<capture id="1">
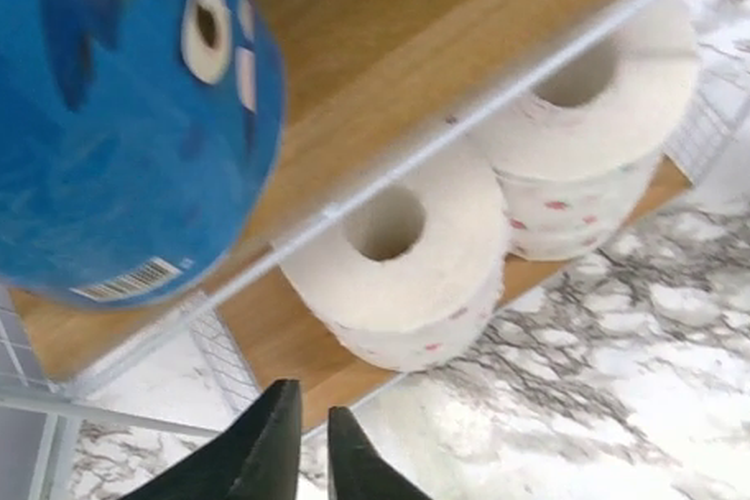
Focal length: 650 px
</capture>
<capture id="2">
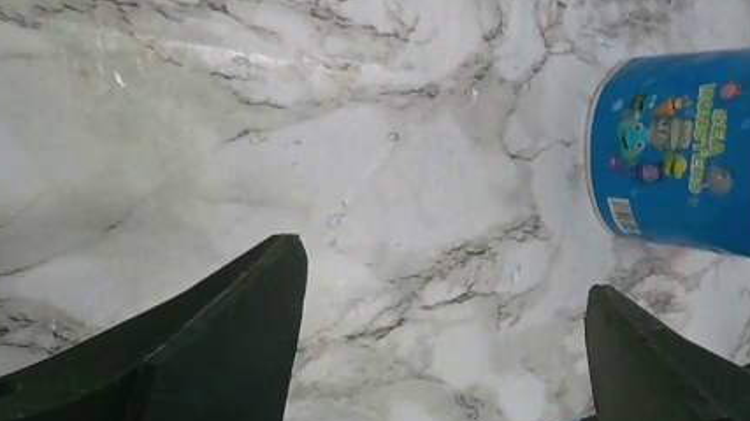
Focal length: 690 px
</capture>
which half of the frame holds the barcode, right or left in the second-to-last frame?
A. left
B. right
A. left

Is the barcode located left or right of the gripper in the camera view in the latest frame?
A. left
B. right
B. right

